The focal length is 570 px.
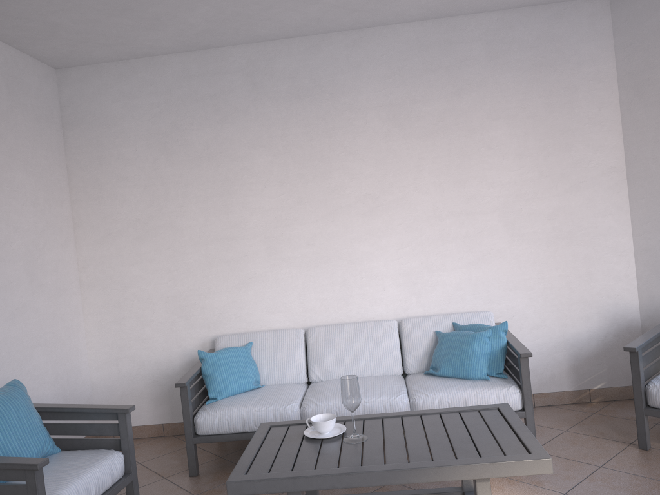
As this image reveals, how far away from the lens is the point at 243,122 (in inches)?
169

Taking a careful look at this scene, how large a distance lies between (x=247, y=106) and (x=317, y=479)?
9.54ft

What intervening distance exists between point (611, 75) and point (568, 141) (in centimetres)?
55

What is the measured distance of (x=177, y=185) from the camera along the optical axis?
435cm

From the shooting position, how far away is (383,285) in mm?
4249

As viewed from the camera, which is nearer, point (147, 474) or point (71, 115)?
point (147, 474)

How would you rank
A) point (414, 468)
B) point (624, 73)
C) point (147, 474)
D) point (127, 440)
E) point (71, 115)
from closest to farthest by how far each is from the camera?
point (414, 468)
point (127, 440)
point (147, 474)
point (624, 73)
point (71, 115)

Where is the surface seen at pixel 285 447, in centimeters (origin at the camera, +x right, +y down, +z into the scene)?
(-20, 90, 258)

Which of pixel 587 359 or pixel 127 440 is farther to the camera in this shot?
pixel 587 359

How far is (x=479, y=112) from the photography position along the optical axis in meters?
4.17

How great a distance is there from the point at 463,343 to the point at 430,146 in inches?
57.3

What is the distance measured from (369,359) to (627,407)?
6.01 feet

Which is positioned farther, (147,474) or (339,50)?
(339,50)

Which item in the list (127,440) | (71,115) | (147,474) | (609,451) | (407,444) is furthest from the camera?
(71,115)

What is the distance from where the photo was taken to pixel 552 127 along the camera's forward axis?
4132mm

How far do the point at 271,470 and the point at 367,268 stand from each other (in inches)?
83.8

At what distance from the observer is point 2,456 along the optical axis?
265 centimetres

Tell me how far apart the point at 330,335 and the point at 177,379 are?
4.20 ft

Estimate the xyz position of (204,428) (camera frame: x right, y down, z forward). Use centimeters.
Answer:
(-78, 112, 354)

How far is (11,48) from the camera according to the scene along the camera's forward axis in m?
3.86

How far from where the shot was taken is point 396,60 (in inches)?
165

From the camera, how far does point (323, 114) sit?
4.25 m

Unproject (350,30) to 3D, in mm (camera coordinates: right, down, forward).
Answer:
(150, -1603, 4224)
